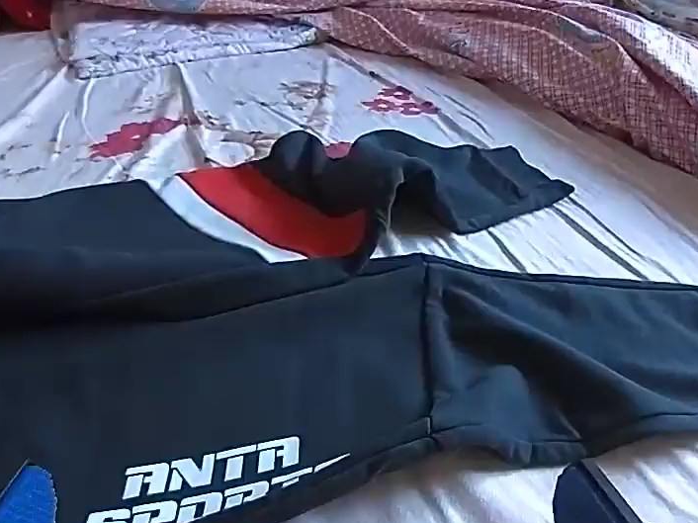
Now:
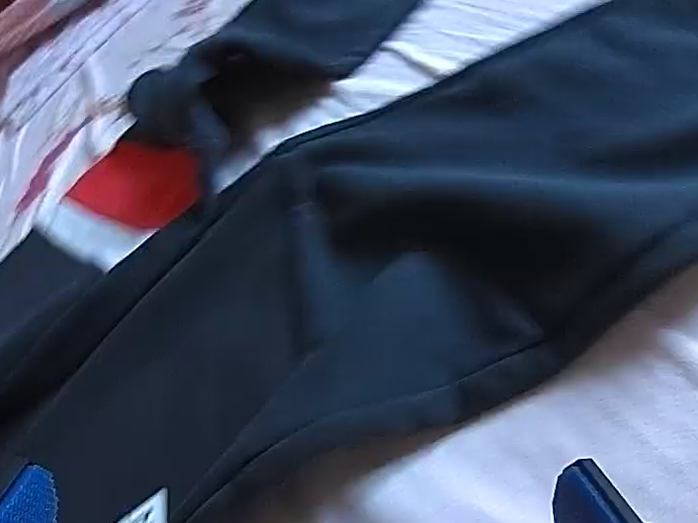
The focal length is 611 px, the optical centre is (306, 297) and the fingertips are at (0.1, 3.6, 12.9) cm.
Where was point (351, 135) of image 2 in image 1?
[475, 277]
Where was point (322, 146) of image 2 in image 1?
[454, 273]
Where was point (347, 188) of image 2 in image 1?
[472, 308]
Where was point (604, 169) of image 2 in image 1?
[622, 372]
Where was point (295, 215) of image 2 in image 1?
[429, 305]
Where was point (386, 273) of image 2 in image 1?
[495, 368]
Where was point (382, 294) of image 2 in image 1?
[494, 379]
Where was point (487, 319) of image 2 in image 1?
[551, 418]
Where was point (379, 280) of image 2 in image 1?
[491, 370]
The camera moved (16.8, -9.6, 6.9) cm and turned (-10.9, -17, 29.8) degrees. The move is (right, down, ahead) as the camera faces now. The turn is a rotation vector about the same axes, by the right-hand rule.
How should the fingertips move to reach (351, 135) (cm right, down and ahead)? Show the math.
In image 1: (475, 277)
Lens distortion: small
With the camera's turn undone = (475, 277) rotated by (10.9, 17, -29.8) degrees = (625, 3)
Disparity in x = 625 - 351 = 274 px
Pixels from centre = 625 - 306 = 319 px
Depth = (focal length * move right - pixels from centre * move ahead) / disparity = (611 * 16.8 - 319 * 6.9) / 274 = (10264.8 - 2201.1) / 274 = 8063.7 / 274 = 29.4 cm
Right of the camera ≈ 2.2 cm
Down from the camera ≈ -7.9 cm
Offset = (right, down, depth) - fingertips = (2.2, -7.9, 29.4) - (0.1, 3.6, 12.9) = (2.1, -11.5, 16.5) cm
Would closing now pinch that exact spot? no
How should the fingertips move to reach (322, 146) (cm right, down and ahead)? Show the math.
In image 1: (454, 273)
Lens distortion: small
With the camera's turn undone = (454, 273) rotated by (10.9, 17, -29.8) degrees = (598, 14)
Disparity in x = 598 - 322 = 276 px
Pixels from centre = 598 - 306 = 292 px
Depth = (focal length * move right - pixels from centre * move ahead) / disparity = (611 * 16.8 - 292 * 6.9) / 276 = (10264.8 - 2014.8) / 276 = 8250 / 276 = 29.9 cm
Right of the camera ≈ 0.8 cm
Down from the camera ≈ -7.6 cm
Offset = (right, down, depth) - fingertips = (0.8, -7.6, 29.9) - (0.1, 3.6, 12.9) = (0.7, -11.2, 17.0) cm
Would closing now pinch that exact spot? no
